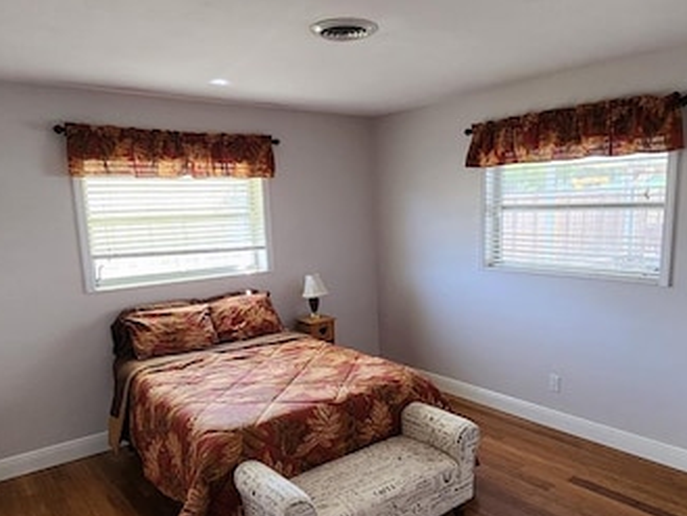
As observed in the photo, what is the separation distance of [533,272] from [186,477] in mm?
2456

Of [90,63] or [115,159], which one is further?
[115,159]

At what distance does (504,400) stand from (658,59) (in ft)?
7.61

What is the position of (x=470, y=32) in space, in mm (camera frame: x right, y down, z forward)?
(555, -959, 2481)

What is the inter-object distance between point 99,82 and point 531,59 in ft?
7.79

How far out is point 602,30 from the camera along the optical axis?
248cm

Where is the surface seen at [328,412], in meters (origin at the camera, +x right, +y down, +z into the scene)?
(-0.06, 0.72, 2.57)

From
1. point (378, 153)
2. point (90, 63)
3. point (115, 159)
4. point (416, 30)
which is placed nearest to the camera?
point (416, 30)

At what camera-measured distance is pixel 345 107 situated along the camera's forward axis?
425 centimetres

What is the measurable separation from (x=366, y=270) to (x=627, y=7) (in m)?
3.03

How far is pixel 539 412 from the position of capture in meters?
3.67

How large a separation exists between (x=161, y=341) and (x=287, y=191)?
1519mm

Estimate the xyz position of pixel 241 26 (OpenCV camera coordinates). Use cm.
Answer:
(-40, -92, 236)

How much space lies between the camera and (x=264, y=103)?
4.09 m

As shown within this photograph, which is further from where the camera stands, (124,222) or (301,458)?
(124,222)

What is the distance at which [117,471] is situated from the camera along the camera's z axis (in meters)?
3.34

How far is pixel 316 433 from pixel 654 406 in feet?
6.59

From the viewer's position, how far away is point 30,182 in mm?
3368

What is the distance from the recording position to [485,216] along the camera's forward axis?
12.9 ft

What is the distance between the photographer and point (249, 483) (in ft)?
7.08

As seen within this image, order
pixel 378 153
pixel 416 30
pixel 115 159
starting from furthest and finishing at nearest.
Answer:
pixel 378 153
pixel 115 159
pixel 416 30

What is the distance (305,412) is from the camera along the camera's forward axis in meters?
2.52

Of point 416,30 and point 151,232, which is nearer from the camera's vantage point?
point 416,30
